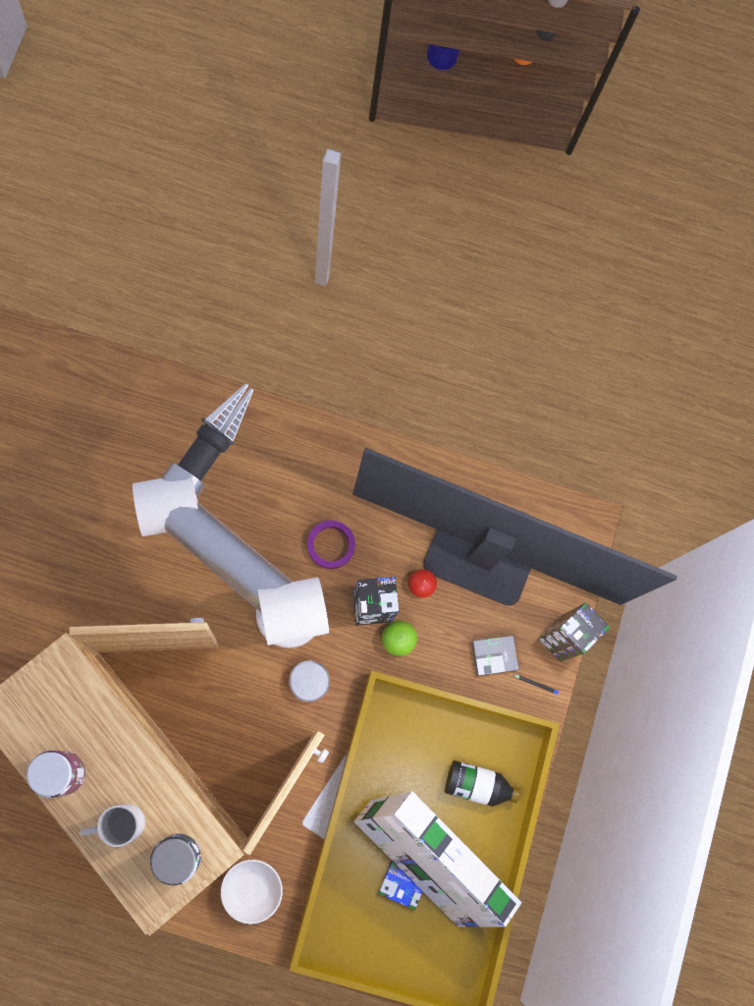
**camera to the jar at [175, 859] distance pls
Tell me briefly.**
Looks like 202 centimetres.

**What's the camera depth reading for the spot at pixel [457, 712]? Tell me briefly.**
Roughly 259 centimetres from the viewpoint.

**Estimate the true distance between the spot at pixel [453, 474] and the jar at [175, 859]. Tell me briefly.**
Just about 106 centimetres.

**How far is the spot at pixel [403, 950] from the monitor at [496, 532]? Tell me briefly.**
~87 centimetres

